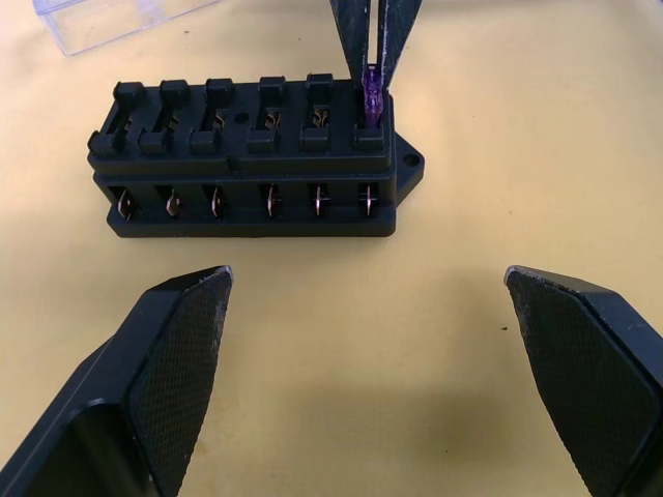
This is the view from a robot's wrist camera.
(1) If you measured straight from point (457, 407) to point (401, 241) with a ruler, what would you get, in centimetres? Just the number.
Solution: 5.2
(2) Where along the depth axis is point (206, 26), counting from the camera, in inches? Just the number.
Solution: 8.0
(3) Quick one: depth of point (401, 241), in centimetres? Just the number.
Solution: 13.0
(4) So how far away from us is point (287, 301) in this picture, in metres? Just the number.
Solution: 0.121
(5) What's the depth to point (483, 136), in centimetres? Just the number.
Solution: 15.0
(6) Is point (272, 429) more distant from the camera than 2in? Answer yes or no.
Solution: yes
